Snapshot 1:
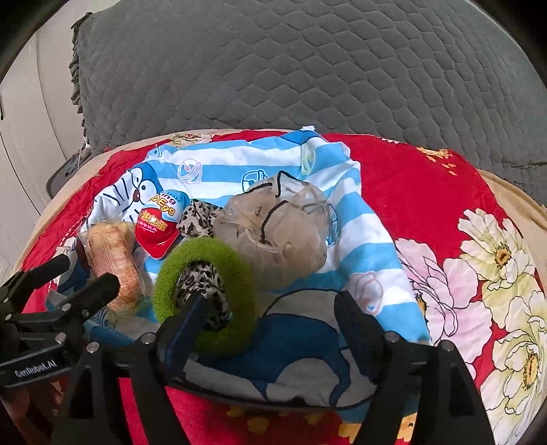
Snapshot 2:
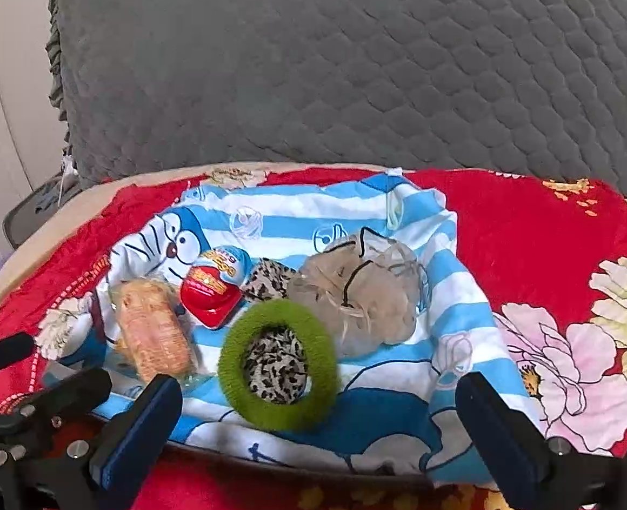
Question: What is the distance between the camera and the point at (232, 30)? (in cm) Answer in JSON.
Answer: {"estimate_cm": 45.3}

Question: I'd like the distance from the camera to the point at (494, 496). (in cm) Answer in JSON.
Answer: {"estimate_cm": 11.9}

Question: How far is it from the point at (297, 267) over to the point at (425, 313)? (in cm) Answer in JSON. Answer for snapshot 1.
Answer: {"estimate_cm": 11.5}

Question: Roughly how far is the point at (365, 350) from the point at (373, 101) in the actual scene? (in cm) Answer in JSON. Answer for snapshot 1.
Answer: {"estimate_cm": 46.3}

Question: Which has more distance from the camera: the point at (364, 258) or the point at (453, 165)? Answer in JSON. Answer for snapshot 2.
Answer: {"estimate": "point at (453, 165)"}

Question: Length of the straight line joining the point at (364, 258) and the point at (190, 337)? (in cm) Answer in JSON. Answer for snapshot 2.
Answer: {"estimate_cm": 15.3}

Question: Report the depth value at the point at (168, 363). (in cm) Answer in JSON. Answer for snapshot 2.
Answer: {"estimate_cm": 20.3}

